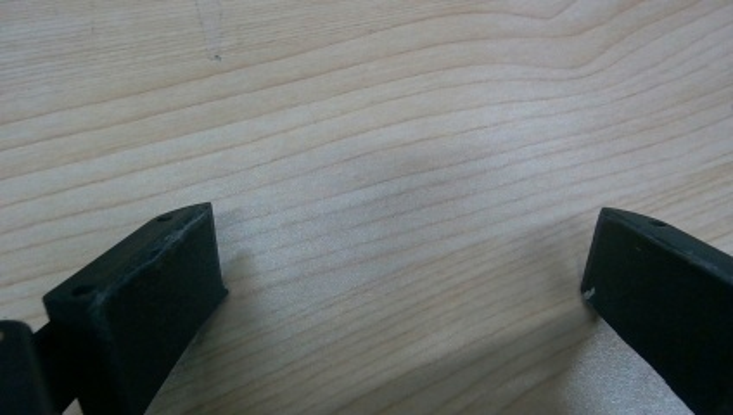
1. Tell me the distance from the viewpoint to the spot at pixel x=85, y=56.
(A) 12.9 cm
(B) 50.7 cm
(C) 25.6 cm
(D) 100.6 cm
(A) 12.9 cm
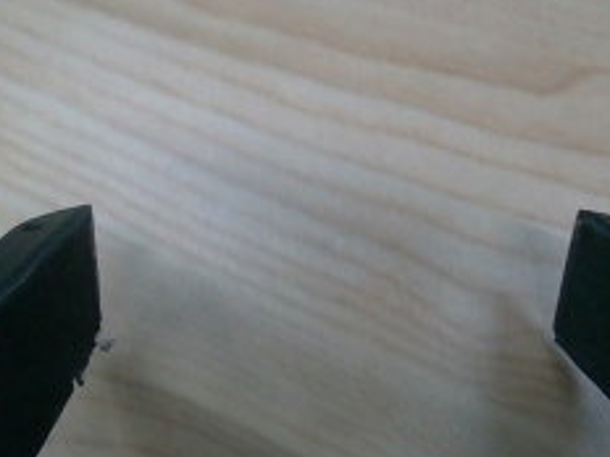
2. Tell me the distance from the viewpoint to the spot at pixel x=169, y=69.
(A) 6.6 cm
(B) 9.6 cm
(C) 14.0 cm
(C) 14.0 cm
